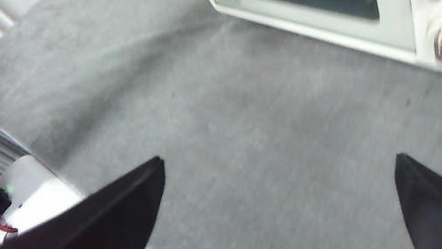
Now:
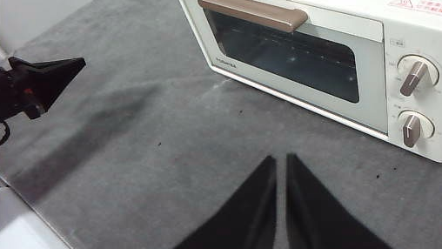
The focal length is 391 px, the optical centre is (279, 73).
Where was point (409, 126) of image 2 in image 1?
[440, 40]
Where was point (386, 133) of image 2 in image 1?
[414, 51]
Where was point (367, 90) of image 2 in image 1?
[388, 2]
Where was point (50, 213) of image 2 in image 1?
[73, 176]
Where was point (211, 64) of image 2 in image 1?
[214, 3]
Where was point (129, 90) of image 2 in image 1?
[136, 44]
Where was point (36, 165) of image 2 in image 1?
[54, 130]
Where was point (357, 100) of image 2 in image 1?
[377, 17]
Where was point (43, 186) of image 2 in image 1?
[63, 150]
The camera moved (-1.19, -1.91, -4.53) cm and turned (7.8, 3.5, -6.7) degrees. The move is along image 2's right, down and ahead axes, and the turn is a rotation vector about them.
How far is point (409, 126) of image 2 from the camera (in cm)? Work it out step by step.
Match in image 1: (440, 40)
Lens distortion: small
With the camera's turn undone = (440, 40) rotated by (-7.8, -3.5, 6.7) degrees = (412, 111)
Disparity in y = 111 - 126 = -15 px
Pixels from centre = 111 - 73 = 38 px
Depth = (focal length * move down - pixels from centre * move ahead) / disparity = (391 * (-1.91) - 38 * (-4.53)) / (-15) = (-746.81 - (-172.14)) / (-15) = -574.67 / (-15) = 38.3 cm
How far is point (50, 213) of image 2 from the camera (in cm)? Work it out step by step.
Match in image 1: (73, 176)
Lens distortion: small
With the camera's turn undone = (73, 176) rotated by (-7.8, -3.5, 6.7) degrees = (17, 212)
Disparity in x = 17 - 50 = -33 px
Pixels from centre = 17 - 279 = -262 px
Depth = (focal length * move right - pixels from centre * move ahead) / disparity = (391 * (-1.19) - (-262) * (-4.53)) / (-33) = (-465.29 - 1186.86) / (-33) = -1652.15 / (-33) = 50.1 cm
